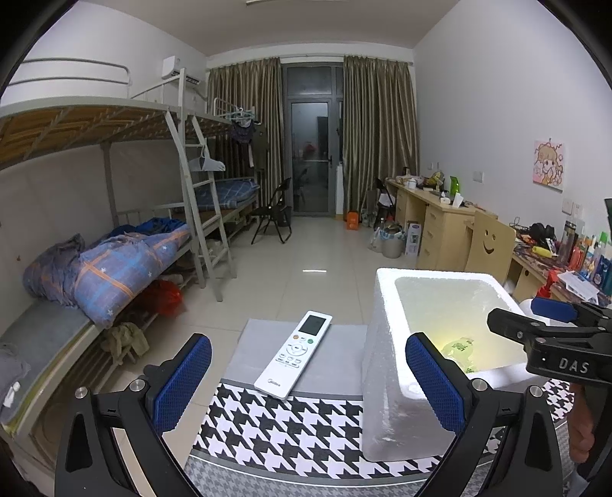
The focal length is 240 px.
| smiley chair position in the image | <489, 240> |
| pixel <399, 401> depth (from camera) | 13.0 cm. |
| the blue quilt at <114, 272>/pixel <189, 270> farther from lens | Pixel <189, 270>. |
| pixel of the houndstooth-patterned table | <306, 423> |
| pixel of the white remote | <294, 354> |
